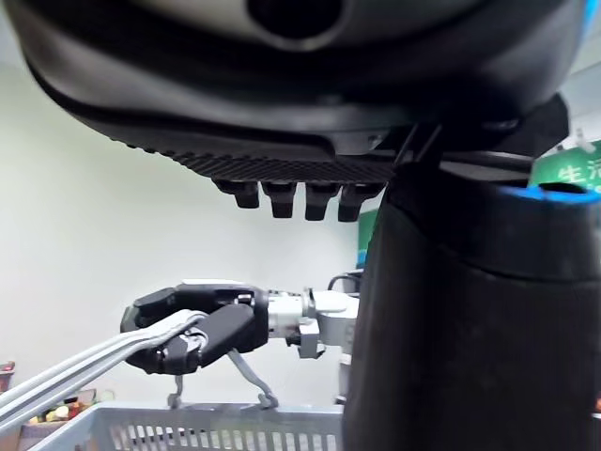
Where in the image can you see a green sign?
(576,173)

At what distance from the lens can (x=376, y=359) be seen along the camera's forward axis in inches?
2.65

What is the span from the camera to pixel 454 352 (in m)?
0.054

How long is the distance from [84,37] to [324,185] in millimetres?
90

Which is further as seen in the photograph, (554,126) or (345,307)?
(345,307)

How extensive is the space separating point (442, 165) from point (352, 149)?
22mm

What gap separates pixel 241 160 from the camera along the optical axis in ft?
0.263

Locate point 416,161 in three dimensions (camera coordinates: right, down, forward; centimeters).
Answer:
(2.7, -2.1, 7.3)

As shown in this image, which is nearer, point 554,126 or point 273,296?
point 554,126

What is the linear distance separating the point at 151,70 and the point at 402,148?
5.5 centimetres

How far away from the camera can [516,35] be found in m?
0.037

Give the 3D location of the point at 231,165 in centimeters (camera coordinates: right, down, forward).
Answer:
(-2.5, -2.3, 8.6)

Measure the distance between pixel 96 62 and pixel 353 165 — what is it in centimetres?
6.2

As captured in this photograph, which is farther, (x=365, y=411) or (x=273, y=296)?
(x=273, y=296)

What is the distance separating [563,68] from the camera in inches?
1.67

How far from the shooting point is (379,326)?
0.067 metres

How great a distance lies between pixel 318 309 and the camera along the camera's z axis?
0.326 m

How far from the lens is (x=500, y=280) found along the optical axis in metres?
0.055
